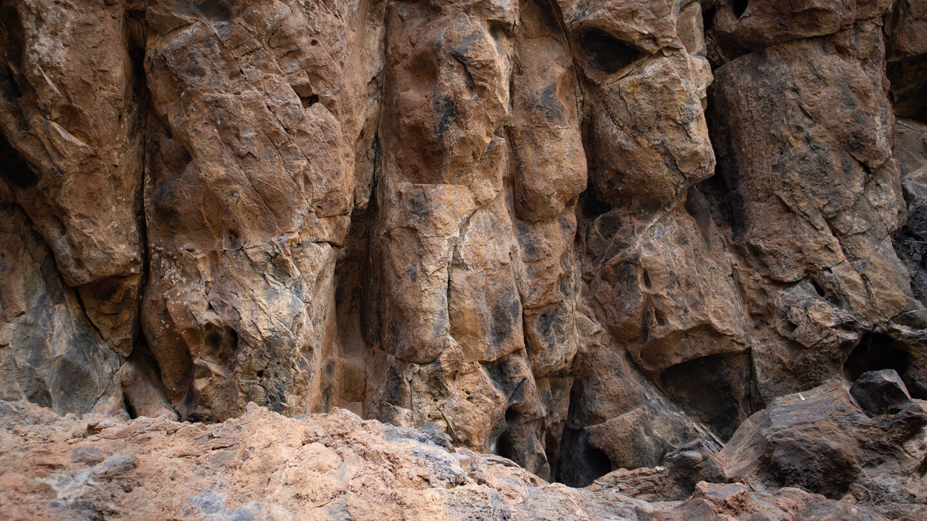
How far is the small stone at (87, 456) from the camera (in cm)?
266.0
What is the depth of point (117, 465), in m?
2.615
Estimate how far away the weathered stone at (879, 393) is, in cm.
408.2
